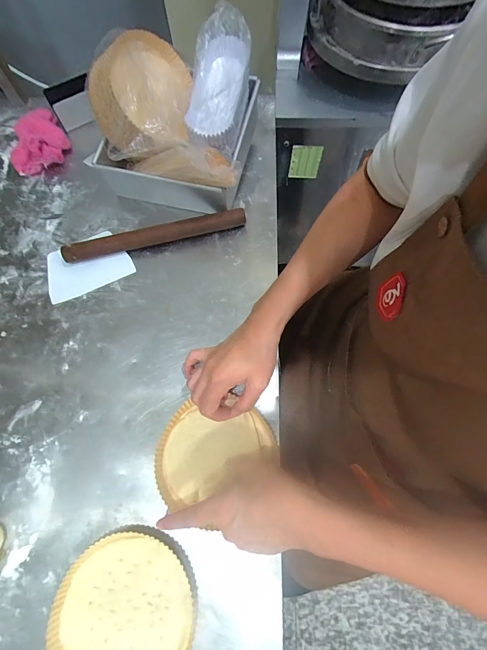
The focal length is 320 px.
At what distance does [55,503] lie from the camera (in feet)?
1.27

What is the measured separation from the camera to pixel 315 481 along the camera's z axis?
0.51 metres

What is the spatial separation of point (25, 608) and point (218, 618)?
0.21 m

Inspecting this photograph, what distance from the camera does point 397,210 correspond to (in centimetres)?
34.1

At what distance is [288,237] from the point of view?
1.24 m

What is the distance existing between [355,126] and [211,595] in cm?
88.4

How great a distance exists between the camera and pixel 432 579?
0.786 ft

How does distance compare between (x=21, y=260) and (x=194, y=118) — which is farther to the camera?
(x=21, y=260)

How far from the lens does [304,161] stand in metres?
0.81

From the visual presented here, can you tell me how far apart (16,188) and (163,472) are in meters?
0.56

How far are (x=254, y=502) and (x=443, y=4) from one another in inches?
34.49

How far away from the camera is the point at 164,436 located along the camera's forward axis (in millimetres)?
405

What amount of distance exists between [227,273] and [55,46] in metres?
0.89

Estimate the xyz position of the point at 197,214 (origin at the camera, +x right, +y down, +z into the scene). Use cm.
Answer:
(-7.8, -18.9, 54.2)

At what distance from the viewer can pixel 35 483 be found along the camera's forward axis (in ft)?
1.29

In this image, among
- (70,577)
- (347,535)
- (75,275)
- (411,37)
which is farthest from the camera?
(411,37)

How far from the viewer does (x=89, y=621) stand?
340mm

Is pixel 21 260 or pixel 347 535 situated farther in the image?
pixel 21 260

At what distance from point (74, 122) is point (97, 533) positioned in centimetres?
70.8

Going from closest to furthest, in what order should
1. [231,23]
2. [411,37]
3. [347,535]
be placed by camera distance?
[347,535] → [231,23] → [411,37]

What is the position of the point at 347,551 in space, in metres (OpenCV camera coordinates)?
(0.085, 0.183, 0.256)

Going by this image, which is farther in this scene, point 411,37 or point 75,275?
point 411,37

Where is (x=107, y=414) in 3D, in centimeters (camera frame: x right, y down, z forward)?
(-18.1, 11.9, 42.3)
